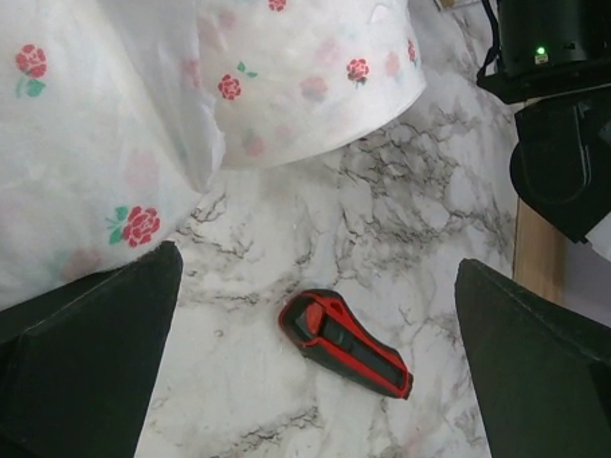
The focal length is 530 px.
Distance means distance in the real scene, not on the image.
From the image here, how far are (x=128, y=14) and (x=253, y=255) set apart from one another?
0.186 m

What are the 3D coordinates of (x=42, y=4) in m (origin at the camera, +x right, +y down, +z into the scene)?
(-0.048, -0.041, 0.095)

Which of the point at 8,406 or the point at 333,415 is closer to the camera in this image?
the point at 8,406

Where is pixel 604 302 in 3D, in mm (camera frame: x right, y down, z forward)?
(460, 113, 791)

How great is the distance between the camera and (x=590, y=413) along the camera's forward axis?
73mm

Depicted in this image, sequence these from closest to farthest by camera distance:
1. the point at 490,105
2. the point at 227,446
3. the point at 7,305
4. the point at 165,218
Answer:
the point at 7,305
the point at 165,218
the point at 227,446
the point at 490,105

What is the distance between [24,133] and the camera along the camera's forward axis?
96mm

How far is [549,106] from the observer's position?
0.287 meters

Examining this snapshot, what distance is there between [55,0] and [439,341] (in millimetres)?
446

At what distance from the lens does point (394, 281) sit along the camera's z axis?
0.414m

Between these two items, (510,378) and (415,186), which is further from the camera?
(415,186)

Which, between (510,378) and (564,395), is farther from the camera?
(510,378)

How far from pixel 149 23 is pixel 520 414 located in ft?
0.371

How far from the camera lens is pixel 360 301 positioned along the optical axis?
37.6 centimetres

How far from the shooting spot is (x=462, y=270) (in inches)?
5.56

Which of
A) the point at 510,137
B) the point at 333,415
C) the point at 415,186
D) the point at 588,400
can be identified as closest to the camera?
the point at 588,400

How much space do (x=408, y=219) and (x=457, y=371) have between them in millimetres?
183

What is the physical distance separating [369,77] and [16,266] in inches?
5.42

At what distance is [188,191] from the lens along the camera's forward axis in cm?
13.4

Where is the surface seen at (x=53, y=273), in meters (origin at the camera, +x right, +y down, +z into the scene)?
(-0.051, 0.009, 0.108)

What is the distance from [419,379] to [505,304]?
0.369 metres

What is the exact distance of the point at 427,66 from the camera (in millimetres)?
460

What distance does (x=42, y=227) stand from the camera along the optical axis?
0.103 metres
